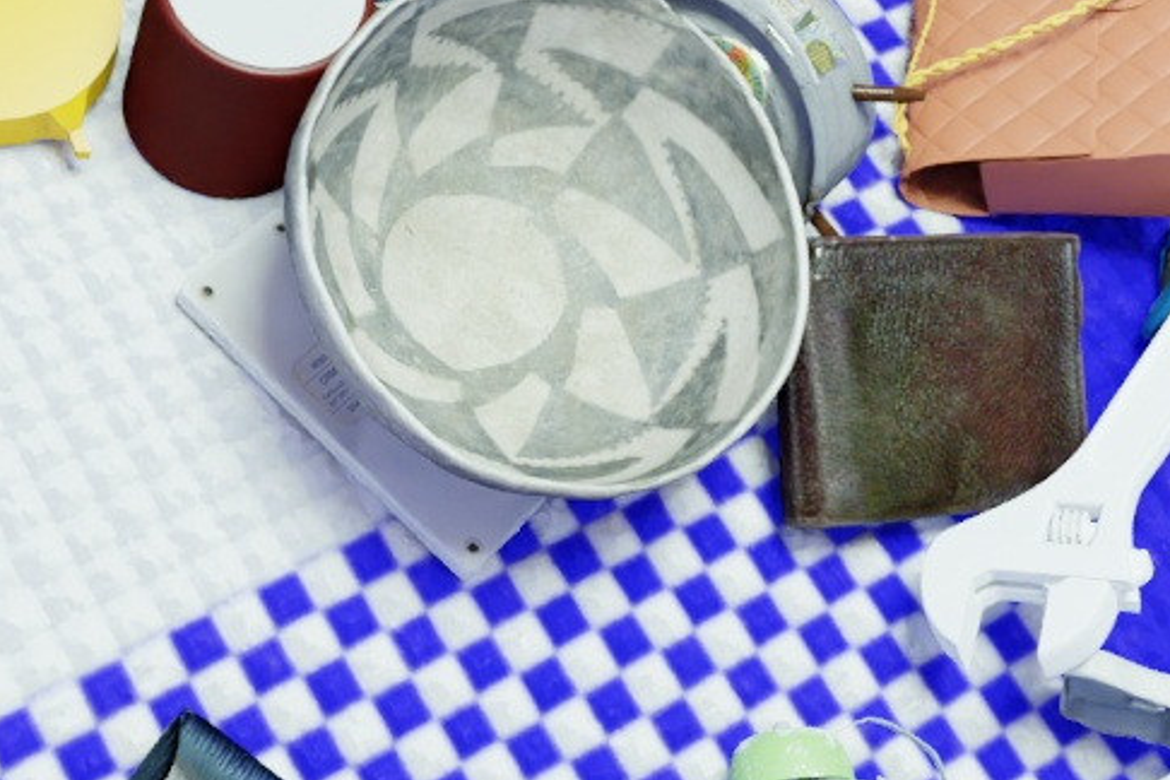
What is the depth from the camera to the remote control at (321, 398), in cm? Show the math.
Opposite edges: (213, 258), (499, 560)
Actual size parallel to the image plane ~ 13.9 cm
Size in pixels = sqrt((499 - 213)**2 + (560 - 258)**2) = 416 px
Focal length ~ 2210 px
Distance = focal length * actual size / size in pixels = 2210 * 13.9 / 416 = 73.8 cm
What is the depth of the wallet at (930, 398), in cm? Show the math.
Opposite edges: (778, 400), (1085, 400)
Actual size parallel to the image plane ~ 10.6 cm
Size in pixels = 1085 - 778 = 307 px
Distance = focal length * actual size / size in pixels = 2210 * 10.6 / 307 = 76.3 cm
